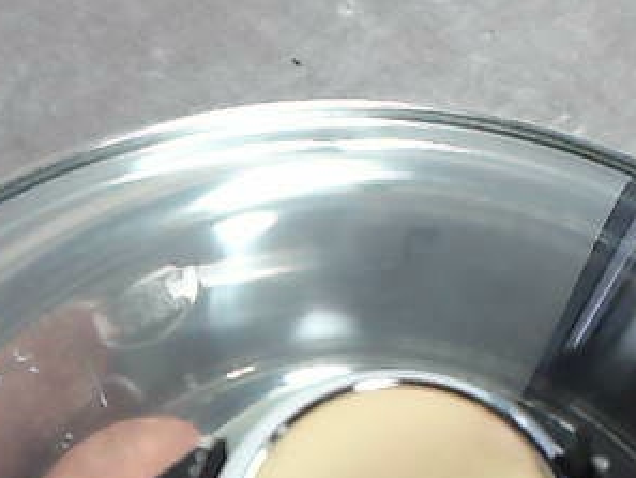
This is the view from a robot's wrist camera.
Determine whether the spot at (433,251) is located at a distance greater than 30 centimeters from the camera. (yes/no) No.
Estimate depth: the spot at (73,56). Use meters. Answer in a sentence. The depth of the spot at (73,56) is 0.425 meters.
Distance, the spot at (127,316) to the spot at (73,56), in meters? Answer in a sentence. In the real scene, the spot at (127,316) and the spot at (73,56) are separated by 0.256 meters, point to point.
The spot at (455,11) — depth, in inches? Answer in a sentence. The spot at (455,11) appears at a camera distance of 17.5 inches.
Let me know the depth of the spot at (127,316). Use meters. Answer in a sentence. The z-distance from the camera to the spot at (127,316) is 0.195 meters.
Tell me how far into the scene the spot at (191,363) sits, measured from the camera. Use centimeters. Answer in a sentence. From where the picture was taken, the spot at (191,363) is about 19.9 centimeters away.
